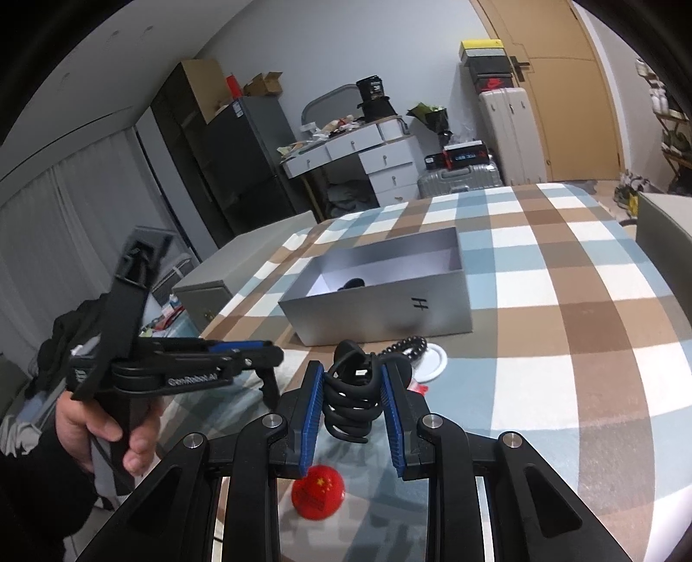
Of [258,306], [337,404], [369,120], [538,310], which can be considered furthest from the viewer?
[369,120]

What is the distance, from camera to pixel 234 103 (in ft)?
4.94

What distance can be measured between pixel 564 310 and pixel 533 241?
0.14 m

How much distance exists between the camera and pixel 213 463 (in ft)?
0.20

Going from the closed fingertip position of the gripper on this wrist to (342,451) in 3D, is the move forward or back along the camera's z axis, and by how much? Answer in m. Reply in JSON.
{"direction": "forward", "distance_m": 0.043}

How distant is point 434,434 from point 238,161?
2383mm

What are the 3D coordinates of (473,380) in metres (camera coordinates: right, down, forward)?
(0.090, 0.060, 0.180)

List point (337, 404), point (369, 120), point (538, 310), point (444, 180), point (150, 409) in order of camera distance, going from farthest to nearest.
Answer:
point (369, 120) > point (444, 180) > point (538, 310) > point (150, 409) > point (337, 404)

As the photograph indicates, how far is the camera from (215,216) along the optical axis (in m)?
2.45

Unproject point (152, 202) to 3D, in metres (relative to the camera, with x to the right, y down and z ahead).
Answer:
(-2.494, -1.210, 2.447)

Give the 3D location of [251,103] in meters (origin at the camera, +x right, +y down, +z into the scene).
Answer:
(-0.810, -1.568, 1.581)

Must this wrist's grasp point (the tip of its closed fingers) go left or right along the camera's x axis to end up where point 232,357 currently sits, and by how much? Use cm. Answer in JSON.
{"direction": "left", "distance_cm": 8.5}

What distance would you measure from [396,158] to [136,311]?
171.1 centimetres

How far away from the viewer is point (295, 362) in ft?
0.92

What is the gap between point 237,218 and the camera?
7.624ft

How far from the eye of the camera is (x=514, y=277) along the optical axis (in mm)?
253

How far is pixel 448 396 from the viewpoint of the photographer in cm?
17.9

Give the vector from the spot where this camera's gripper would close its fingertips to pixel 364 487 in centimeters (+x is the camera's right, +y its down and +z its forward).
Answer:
(0.6, 8.5, 1.4)

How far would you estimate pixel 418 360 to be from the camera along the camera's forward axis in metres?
0.21

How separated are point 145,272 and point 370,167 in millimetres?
1732

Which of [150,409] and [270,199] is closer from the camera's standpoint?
[150,409]

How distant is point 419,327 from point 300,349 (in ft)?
0.45

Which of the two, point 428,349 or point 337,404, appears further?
point 428,349

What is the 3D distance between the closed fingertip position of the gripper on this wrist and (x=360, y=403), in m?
0.02

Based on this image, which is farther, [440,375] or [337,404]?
[440,375]

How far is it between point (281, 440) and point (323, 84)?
2419 millimetres

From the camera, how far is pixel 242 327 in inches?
15.65
